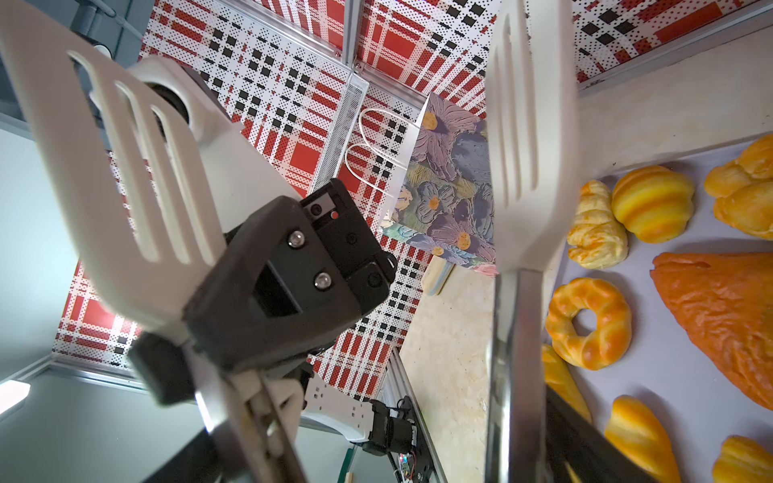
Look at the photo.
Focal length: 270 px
Query: Which way, and how far, should the hand shift sideways to be centered on the tray @ [677, 376]? Use a full sentence.
Result: The TCP must translate sideways to align with the tray @ [677, 376], by 0.272 meters right.
Query: Would moving the gripper 0.06 meters in its pointing direction leave it still before the tray @ [677, 376]?
Result: yes
